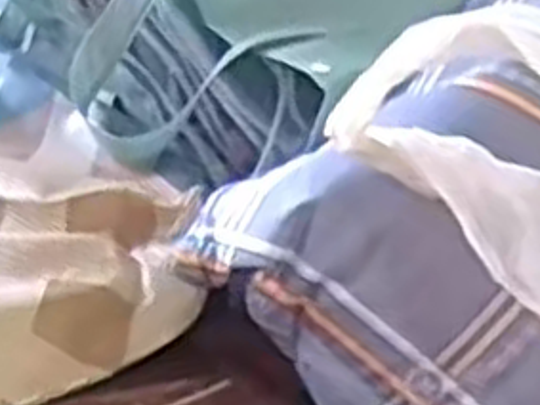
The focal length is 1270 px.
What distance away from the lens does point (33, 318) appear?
27.35 inches

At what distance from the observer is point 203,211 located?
757mm

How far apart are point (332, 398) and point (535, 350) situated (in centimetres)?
11.3

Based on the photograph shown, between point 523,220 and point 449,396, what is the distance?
108 millimetres

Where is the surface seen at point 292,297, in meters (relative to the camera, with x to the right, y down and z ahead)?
(0.012, 0.052, 0.704)

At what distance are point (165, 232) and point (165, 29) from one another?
17.8 centimetres

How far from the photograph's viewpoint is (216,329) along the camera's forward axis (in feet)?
2.69

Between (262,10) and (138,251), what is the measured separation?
0.23 m

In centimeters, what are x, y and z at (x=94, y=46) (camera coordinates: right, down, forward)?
(-12.3, -10.9, 88.7)

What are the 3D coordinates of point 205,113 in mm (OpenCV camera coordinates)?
(-44, -59, 855)

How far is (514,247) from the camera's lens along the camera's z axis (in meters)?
0.63

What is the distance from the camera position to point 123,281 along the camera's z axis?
74.6 centimetres

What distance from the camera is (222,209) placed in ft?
2.44

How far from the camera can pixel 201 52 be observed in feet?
2.99

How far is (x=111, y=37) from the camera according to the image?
88.7 centimetres

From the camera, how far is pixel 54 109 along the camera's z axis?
90.3cm
